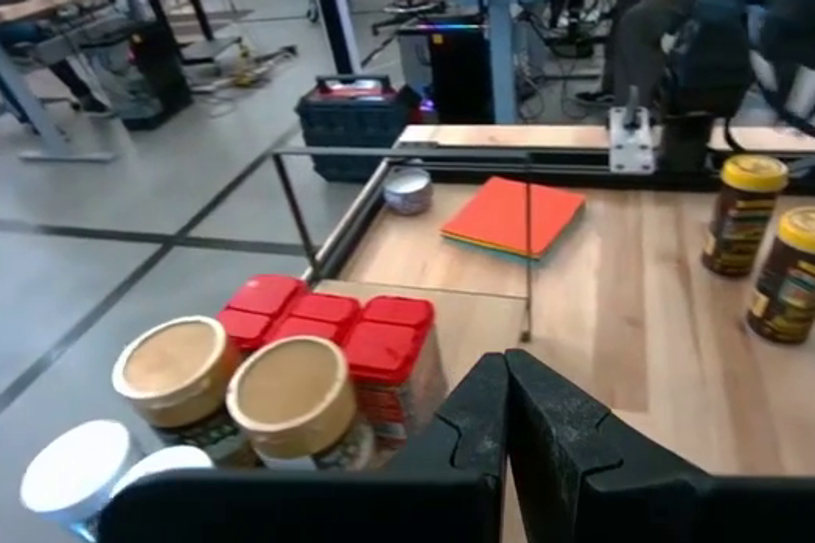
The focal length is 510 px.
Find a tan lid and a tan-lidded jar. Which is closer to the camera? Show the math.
Tan lid: at (167, 363), depth: about 26.4 cm
Tan-lidded jar: at (291, 397), depth: about 23.7 cm
Comparison: 23.7 < 26.4
Closer: tan-lidded jar
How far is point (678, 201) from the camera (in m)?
0.592
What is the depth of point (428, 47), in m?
2.263
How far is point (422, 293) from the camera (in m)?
0.452
